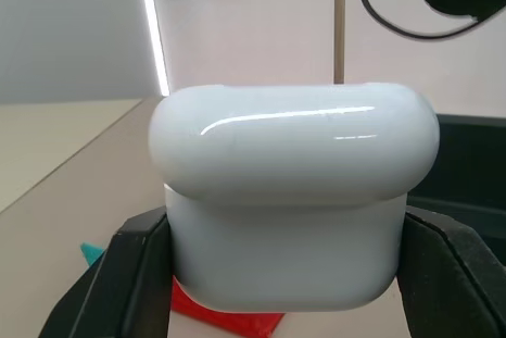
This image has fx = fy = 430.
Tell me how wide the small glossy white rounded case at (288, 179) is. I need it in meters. roughly 0.046 meters
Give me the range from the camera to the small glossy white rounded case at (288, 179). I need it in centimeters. roughly 7.4 centimeters
